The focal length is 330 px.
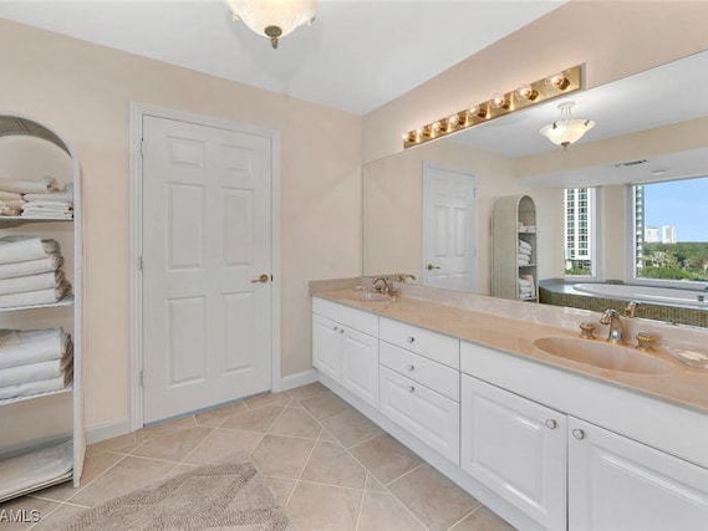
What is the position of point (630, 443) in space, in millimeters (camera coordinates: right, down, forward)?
(876, 564, 1042)

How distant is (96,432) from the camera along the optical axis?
205cm

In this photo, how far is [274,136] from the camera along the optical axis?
2654mm

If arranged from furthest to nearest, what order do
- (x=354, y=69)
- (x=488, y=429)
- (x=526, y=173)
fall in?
(x=354, y=69)
(x=526, y=173)
(x=488, y=429)

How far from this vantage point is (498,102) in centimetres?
190

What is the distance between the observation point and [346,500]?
5.25 ft

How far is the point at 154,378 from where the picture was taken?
88.0 inches

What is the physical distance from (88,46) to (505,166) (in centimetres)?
266

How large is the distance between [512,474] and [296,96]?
9.48 ft

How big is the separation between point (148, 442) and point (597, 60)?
324cm

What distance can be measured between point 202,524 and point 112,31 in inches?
106

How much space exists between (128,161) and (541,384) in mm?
2611

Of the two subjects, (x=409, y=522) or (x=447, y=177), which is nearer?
(x=409, y=522)

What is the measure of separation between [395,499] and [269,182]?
7.47 feet

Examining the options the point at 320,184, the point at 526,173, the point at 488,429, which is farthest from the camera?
the point at 320,184

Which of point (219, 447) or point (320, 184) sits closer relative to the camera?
point (219, 447)

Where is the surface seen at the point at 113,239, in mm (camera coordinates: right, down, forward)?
(-1543, -169, 2090)

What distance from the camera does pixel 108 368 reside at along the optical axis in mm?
2091

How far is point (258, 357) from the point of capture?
104 inches

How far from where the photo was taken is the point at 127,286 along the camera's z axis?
2.14 metres

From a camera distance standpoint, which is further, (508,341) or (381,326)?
(381,326)

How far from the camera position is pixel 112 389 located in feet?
6.90

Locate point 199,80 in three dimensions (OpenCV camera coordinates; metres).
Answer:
(-1.11, -1.34, 2.35)
